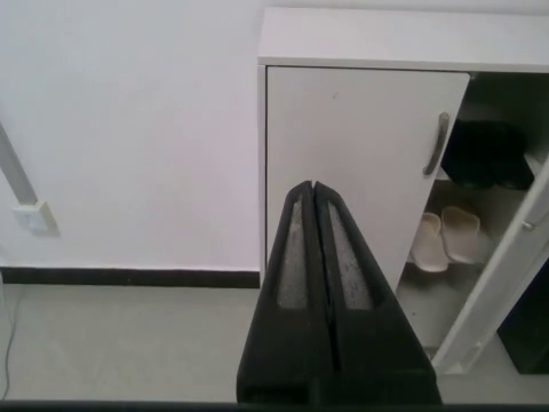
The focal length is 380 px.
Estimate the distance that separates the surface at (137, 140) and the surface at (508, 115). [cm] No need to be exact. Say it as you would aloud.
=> Seventy-five centimetres.
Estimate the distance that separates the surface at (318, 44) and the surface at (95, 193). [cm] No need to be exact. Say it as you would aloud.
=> Sixty-six centimetres.
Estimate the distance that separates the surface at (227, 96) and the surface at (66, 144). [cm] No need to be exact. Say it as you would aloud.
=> Thirty-six centimetres.
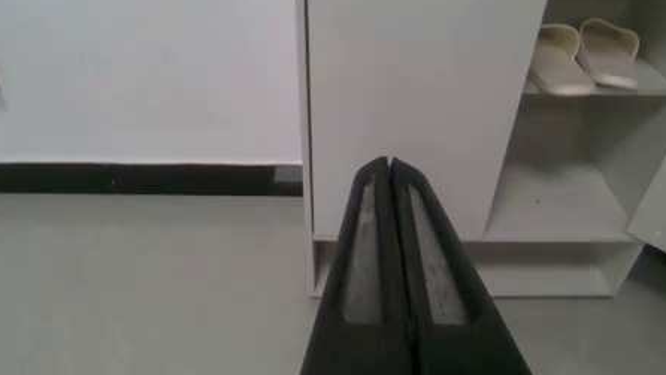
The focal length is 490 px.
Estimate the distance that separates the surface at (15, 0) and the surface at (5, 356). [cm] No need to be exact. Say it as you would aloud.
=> Fifty-two centimetres.
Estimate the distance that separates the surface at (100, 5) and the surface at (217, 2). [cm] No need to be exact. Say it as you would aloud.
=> Seventeen centimetres.
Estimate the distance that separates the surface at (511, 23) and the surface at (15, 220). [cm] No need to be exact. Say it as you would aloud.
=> Ninety centimetres.
